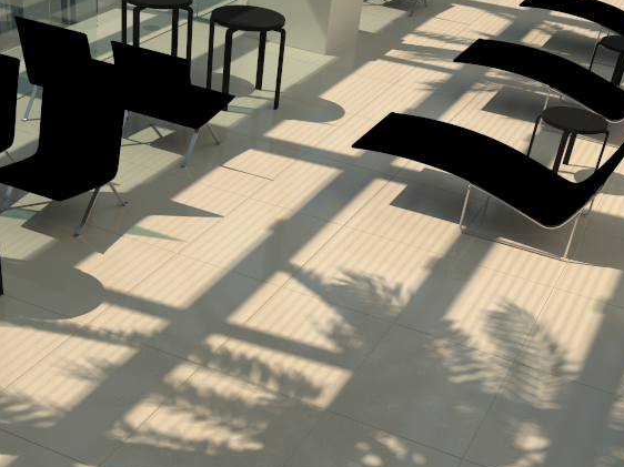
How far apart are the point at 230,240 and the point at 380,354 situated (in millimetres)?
1690

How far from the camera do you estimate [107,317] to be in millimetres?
6120

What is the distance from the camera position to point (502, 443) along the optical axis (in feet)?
17.8

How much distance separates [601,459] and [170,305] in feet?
9.29

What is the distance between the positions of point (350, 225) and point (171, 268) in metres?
1.59

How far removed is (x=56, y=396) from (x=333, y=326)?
1905 mm

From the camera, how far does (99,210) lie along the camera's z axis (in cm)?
746

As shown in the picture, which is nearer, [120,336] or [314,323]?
[120,336]

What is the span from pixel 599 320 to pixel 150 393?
3.21m

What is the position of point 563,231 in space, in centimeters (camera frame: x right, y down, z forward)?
(199, 1, 805)

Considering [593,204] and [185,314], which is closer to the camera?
[185,314]

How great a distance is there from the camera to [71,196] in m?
6.84

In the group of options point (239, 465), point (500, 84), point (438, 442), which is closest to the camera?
point (239, 465)

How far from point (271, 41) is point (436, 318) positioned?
19.1 ft

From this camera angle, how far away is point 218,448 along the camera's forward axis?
16.7 ft

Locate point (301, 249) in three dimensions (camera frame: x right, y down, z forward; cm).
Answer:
(-8, 12, 726)

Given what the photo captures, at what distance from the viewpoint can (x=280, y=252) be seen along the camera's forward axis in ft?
23.6

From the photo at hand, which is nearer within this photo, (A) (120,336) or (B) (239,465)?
(B) (239,465)

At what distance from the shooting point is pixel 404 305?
22.0 ft

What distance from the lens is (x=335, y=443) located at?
5252mm

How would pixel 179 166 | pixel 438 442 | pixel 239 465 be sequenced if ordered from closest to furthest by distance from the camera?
pixel 239 465, pixel 438 442, pixel 179 166

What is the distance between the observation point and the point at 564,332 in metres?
6.63

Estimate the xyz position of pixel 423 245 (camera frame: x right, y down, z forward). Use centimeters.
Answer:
(84, 10, 753)
